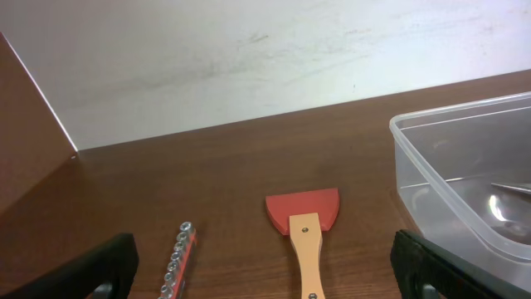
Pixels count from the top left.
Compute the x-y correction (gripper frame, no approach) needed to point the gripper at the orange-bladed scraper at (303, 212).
1.8 inches to the right / 5.5 inches down

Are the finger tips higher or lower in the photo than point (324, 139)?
lower

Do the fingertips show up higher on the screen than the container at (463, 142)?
no

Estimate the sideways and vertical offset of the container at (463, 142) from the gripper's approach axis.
8.9 inches to the right / 2.1 inches down

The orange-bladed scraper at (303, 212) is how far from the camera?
approximately 13.0 inches

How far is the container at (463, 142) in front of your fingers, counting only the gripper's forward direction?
approximately 8.2 inches

